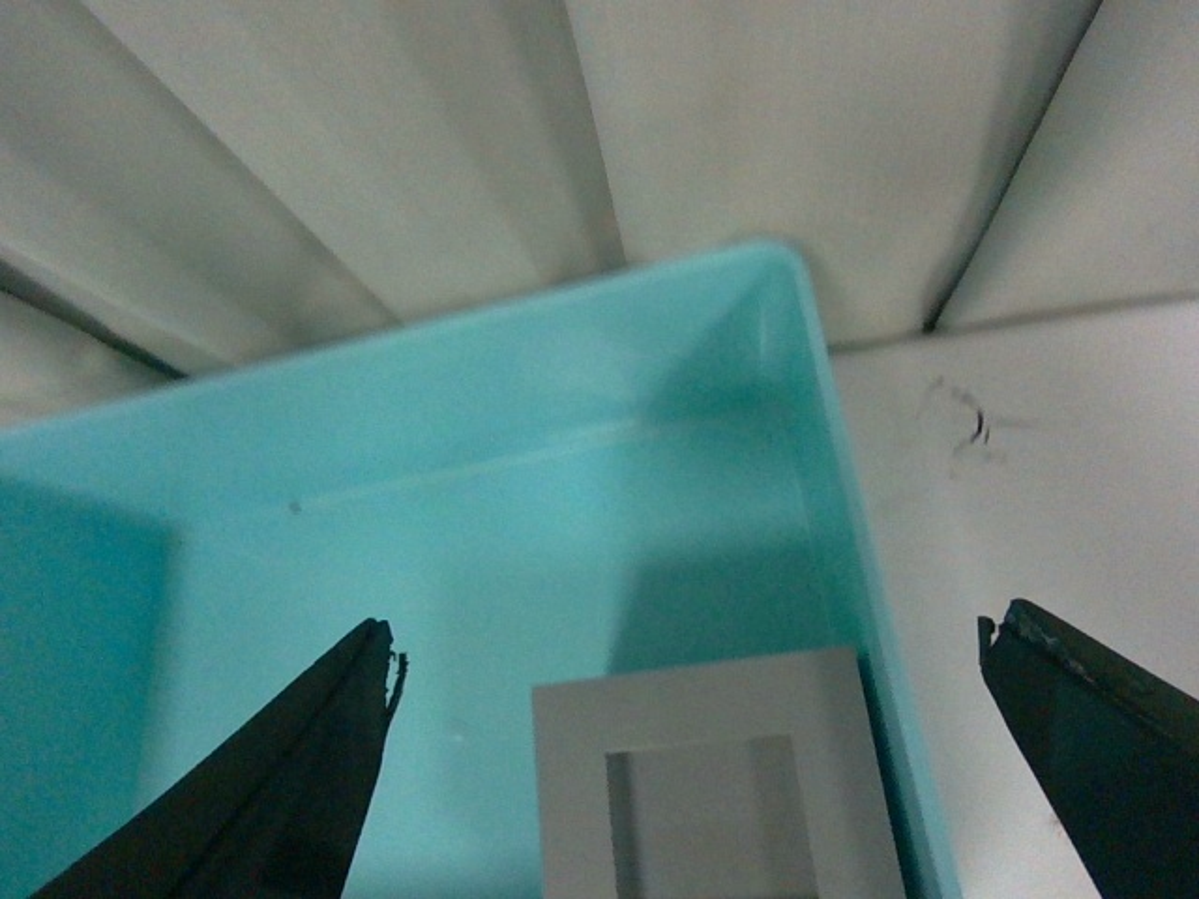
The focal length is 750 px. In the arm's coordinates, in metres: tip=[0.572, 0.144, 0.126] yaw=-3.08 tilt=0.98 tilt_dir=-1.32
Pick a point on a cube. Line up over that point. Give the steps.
Cube: at (705, 785)
Going straight down, the gripper lands at: (740, 711)
Gap right in the image ≈ -0.012 m
Gap up in the image ≈ -0.017 m
Image right, in the arm's axes = (cos(yaw), sin(yaw)) = (cos(-3.08), sin(-3.08)) = (-0.998, -0.062)
Image up, in the arm's axes = (-sin(yaw), cos(yaw)) = (0.062, -0.998)
Move = gap right * image right + gap up * image up = -0.012 * (-0.998, -0.062) + (-0.017) * (0.062, -0.998) = (0.011, 0.018) m
Target = tip + move = (0.572, 0.144) + (0.011, 0.018) = (0.583, 0.162) m
Distance to move = sqrt(0.011^2 + 0.018^2) = 0.021 m
Lined up before moving (within 0.02 m)? 0.021 >= 0.02, so no
